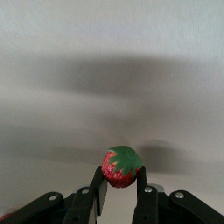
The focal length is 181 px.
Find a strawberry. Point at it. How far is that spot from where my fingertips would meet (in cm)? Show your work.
Where the fingertips would meet: pixel (121, 178), depth ≈ 16.4 cm
Strawberry: pixel (121, 166), depth ≈ 14.0 cm
Forward = object depth - fingertip depth = 14.0 - 16.4 = -2.4 cm
Right of the fingertips ≈ 0.1 cm
Down from the fingertips ≈ -1.8 cm
Straight-line distance = sqrt(forward^2 + right^2 + down^2) = sqrt((-2.4)^2 + 0.1^2 + (-1.8)^2) = 3.0 cm
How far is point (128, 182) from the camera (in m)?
0.142
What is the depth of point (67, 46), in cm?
15.9
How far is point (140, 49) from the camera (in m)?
0.151
